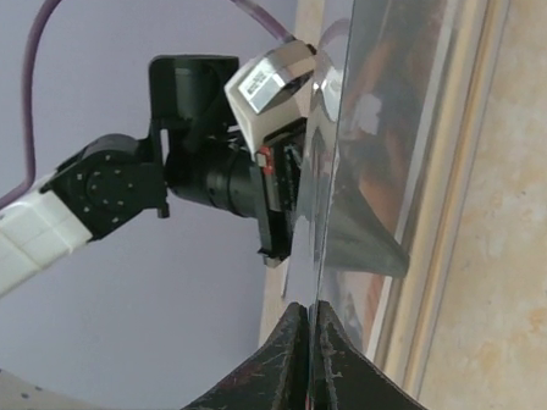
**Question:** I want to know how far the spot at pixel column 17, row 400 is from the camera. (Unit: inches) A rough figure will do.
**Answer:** 19

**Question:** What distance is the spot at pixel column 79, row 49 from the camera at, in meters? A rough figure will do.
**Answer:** 0.83

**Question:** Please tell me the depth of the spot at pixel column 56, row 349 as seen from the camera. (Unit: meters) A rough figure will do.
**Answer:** 0.82

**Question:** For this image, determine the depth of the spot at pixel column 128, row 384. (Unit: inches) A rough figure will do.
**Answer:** 33

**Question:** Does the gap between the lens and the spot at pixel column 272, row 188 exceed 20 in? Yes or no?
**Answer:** No

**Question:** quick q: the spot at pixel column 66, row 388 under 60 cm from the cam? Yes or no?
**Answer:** No

